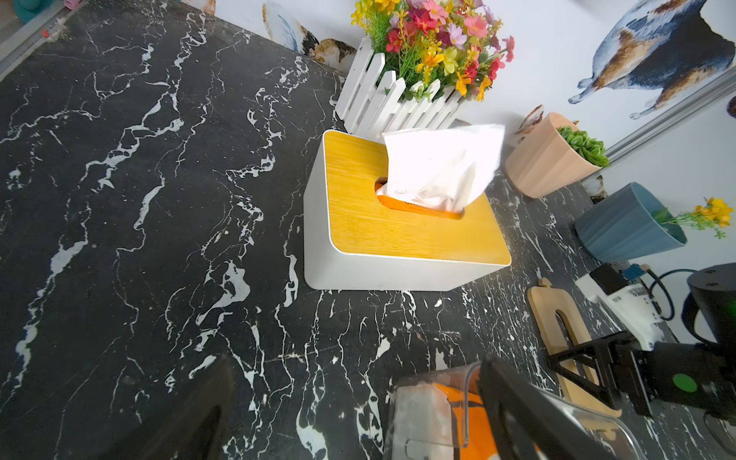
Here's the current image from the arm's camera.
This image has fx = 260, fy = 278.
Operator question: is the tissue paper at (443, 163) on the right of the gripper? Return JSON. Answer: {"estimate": true}
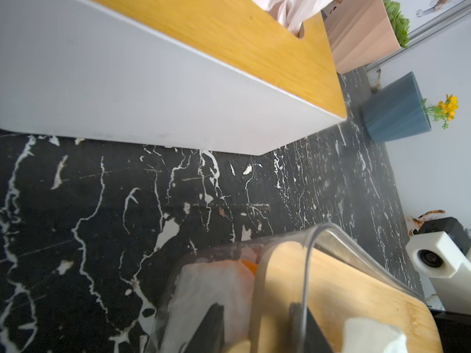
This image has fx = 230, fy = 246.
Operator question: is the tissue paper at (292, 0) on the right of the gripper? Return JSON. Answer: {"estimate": true}
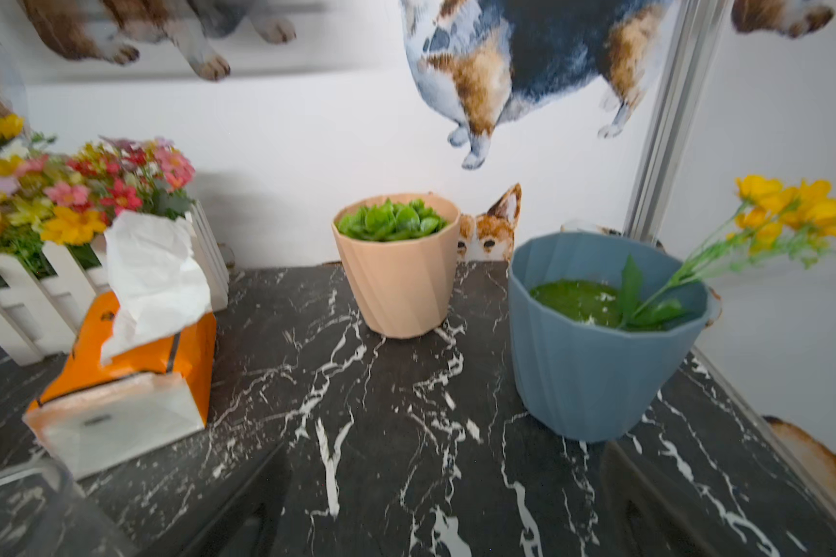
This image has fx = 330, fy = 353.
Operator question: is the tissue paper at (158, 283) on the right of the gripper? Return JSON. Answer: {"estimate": false}
